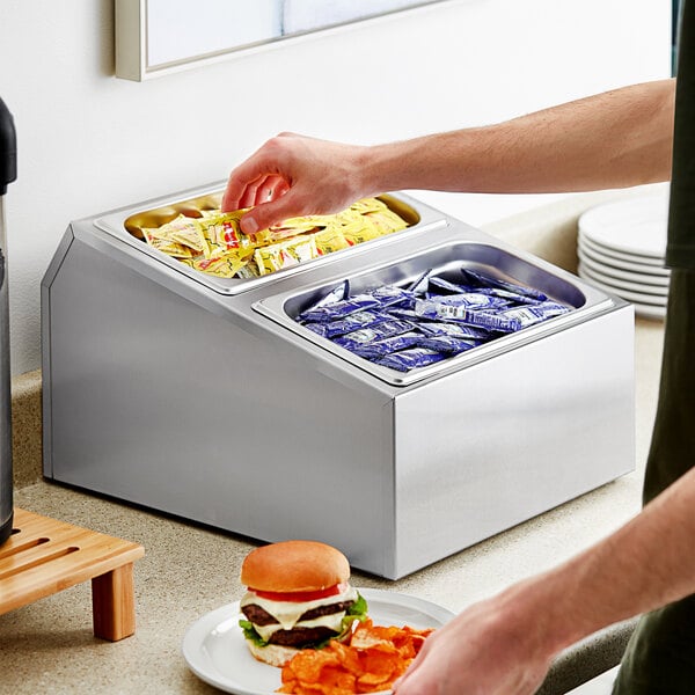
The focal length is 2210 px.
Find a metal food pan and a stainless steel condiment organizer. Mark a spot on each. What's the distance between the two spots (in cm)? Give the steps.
Metal food pan: at (447, 270), depth ≈ 218.5 cm
Stainless steel condiment organizer: at (324, 407), depth ≈ 191.3 cm
Difference in the image plane ≈ 17.4 cm
Depth difference = 218.5 - 191.3 = 27.2 cm
Total distance = sqrt(difference in the image plane^2 + depth difference^2) = sqrt(17.4^2 + 27.2^2) = 32.3 cm
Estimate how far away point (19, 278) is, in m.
2.11
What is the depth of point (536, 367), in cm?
200.7
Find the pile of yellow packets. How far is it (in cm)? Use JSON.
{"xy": [272, 242], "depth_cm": 211.5}
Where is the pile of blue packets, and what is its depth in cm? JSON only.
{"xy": [426, 316], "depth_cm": 206.0}
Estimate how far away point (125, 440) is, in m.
2.05
